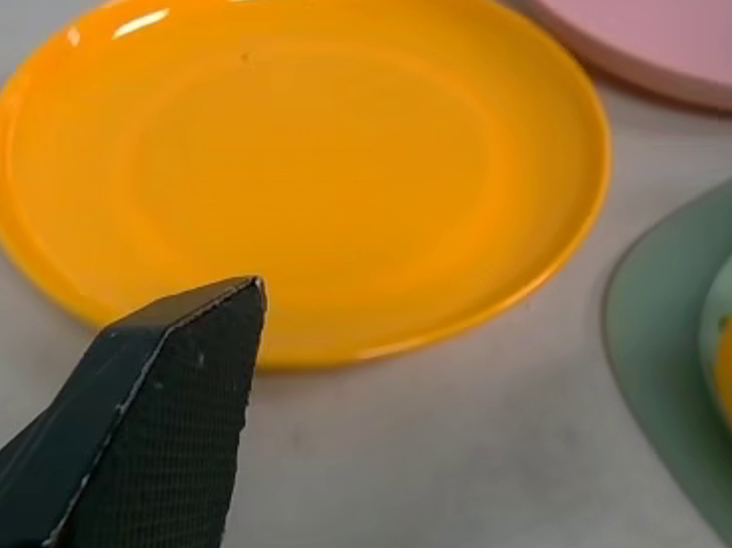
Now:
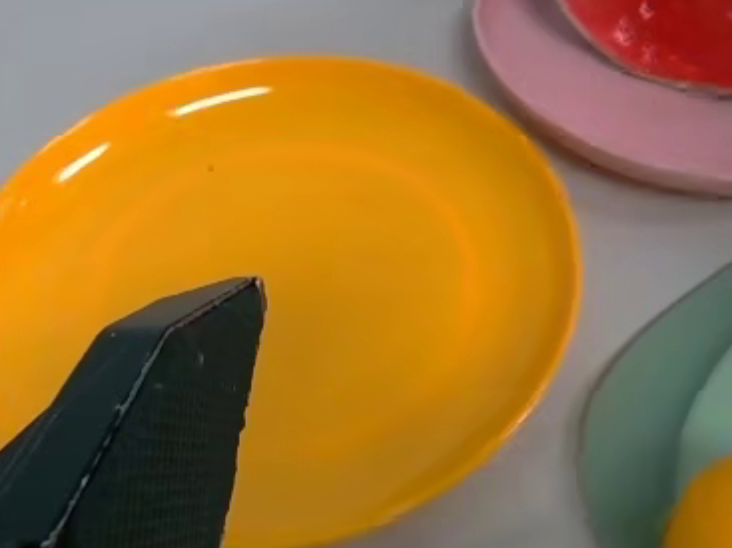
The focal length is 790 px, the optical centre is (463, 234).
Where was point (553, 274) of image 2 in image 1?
[579, 163]
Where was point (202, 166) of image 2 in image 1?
[232, 52]
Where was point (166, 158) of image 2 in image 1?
[196, 43]
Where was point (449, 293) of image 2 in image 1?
[477, 178]
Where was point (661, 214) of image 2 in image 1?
[677, 124]
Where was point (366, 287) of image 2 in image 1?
[395, 168]
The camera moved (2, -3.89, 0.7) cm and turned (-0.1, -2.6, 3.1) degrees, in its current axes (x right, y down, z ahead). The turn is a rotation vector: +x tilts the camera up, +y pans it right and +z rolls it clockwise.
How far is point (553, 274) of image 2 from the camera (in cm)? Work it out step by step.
Same point in image 1: (579, 163)
Lens distortion: small
Without the rotation = (579, 163) rotated by (0.1, 2.6, -3.1) degrees = (612, 154)
Parallax in y = 154 - 274 = -120 px
Pixels from centre = 154 - 234 = -80 px
Depth = (focal length × move down - pixels from centre × move ahead) / parallax = (790 × (-3.89) - (-80) × 0.7) / (-120) = (-3073.1 - (-56)) / (-120) = -3017.1 / (-120) = 25.1 cm
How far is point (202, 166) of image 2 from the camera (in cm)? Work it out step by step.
Same point in image 1: (232, 52)
Lens distortion: small
Without the rotation = (232, 52) rotated by (0.1, 2.6, -3.1) degrees = (261, 64)
Parallax in y = 64 - 166 = -102 px
Pixels from centre = 64 - 234 = -170 px
Depth = (focal length × move down - pixels from centre × move ahead) / parallax = (790 × (-3.89) - (-170) × 0.7) / (-102) = (-3073.1 - (-119)) / (-102) = -2954.1 / (-102) = 29.0 cm
